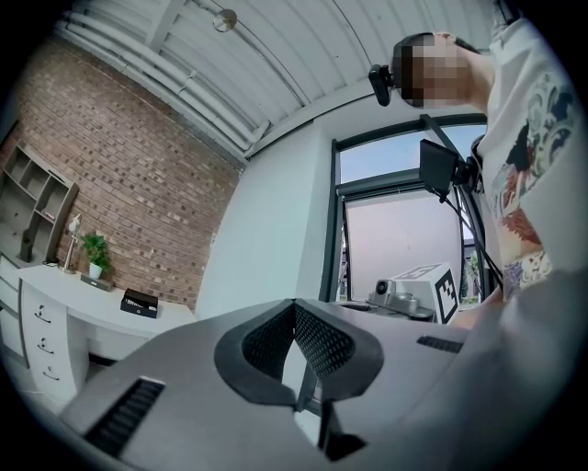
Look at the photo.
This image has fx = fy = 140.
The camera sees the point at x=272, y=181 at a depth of 114.2 cm.
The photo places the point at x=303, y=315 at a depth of 8.6 cm.
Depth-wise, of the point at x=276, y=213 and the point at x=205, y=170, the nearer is the point at x=276, y=213.
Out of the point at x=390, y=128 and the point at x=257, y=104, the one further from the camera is the point at x=257, y=104.
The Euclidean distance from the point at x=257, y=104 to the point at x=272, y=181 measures 111.4 cm.
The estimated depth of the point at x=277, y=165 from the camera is 124.4 cm.
